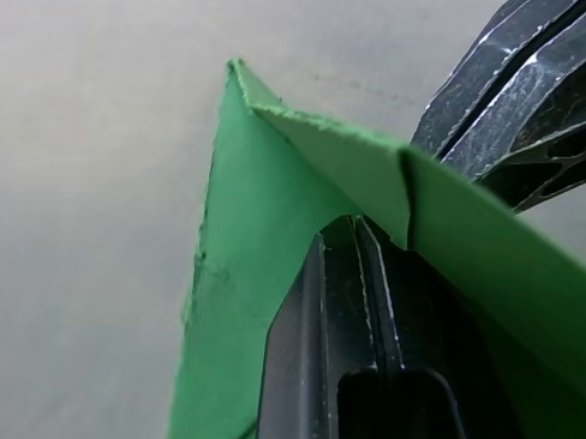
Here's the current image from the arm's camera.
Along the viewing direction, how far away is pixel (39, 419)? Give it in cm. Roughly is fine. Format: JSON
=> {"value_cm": 8}
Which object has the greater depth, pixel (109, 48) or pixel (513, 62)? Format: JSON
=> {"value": "pixel (109, 48)"}
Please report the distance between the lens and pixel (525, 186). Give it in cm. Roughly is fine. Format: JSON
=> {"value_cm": 7}
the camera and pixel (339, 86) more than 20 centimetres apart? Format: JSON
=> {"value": false}
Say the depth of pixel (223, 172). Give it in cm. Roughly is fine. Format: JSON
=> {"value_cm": 11}
